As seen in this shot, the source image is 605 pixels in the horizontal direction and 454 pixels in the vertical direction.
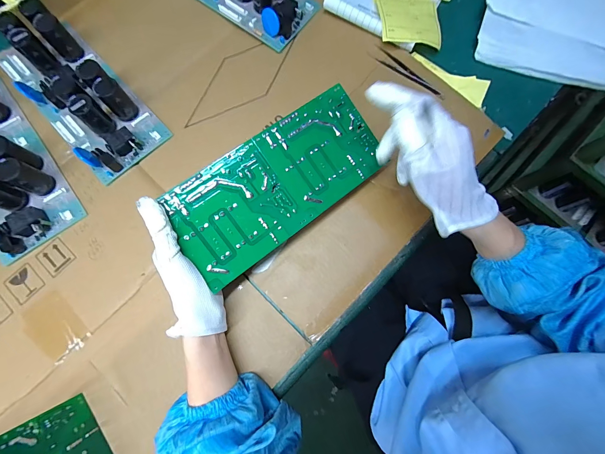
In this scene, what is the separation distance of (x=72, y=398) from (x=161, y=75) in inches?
17.10

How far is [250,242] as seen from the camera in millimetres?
307

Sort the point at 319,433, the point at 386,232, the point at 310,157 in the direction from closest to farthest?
the point at 310,157, the point at 386,232, the point at 319,433

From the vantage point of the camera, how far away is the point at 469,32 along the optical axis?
1.457ft

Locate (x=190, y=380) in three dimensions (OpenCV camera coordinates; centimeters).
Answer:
(-11.2, 15.4, 28.6)

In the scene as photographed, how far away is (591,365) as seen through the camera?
0.204 metres

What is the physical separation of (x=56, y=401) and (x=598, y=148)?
752mm

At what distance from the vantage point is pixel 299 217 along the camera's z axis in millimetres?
321

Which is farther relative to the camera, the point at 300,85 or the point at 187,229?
the point at 300,85

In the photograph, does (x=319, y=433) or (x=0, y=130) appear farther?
(x=319, y=433)

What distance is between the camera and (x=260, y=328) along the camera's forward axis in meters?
0.349

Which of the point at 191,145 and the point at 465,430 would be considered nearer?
the point at 465,430

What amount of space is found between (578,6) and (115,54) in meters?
0.671

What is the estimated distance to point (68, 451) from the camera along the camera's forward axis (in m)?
0.288

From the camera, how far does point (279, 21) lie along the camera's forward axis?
1.344ft

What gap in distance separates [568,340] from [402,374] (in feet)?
0.643

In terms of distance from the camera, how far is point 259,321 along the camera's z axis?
0.351 meters

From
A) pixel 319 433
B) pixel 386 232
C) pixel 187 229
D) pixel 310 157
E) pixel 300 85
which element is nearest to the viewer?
pixel 187 229

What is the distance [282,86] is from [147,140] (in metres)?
0.207

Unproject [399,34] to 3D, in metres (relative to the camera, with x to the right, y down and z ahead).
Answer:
(0.142, -0.281, 0.415)

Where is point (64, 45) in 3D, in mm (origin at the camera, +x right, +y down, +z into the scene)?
(-329, -251, 395)

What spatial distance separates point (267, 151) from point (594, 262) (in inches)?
13.87

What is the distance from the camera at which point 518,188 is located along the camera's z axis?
0.535 meters
